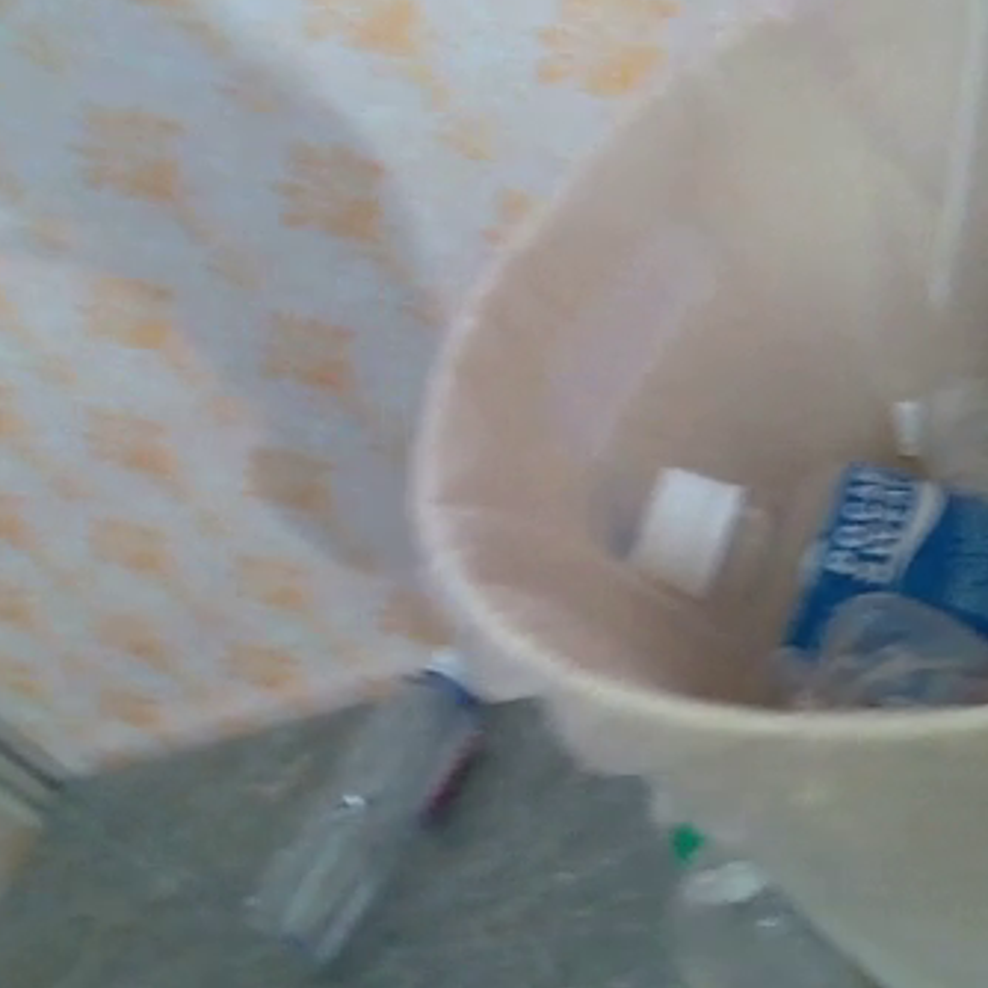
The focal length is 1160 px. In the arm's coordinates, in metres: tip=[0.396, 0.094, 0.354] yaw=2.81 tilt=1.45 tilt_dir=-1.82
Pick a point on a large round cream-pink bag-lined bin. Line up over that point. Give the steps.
Large round cream-pink bag-lined bin: pixel (675, 320)
Going straight down, the gripper lands: below the picture
Error right in the picture ≈ -0.006 m
Error up in the picture ≈ 0.240 m
Picture right, in the arm's axes = (cos(yaw), sin(yaw)) = (cos(2.81), sin(2.81)) = (-0.946, 0.326)
Picture up, in the arm's axes = (-sin(yaw), cos(yaw)) = (-0.326, -0.946)
Move = error right · picture right + error up · picture up = -0.006 · (-0.946, 0.326) + 0.240 · (-0.326, -0.946) = (-0.073, -0.229) m
New position = tip + move = (0.396, 0.094) + (-0.073, -0.229) = (0.323, -0.135) m
Length of the move = √((-0.073)² + (-0.229)²) = 0.240 m
Lined up already (within 0.02 m)? 0.240 ≥ 0.02, so no
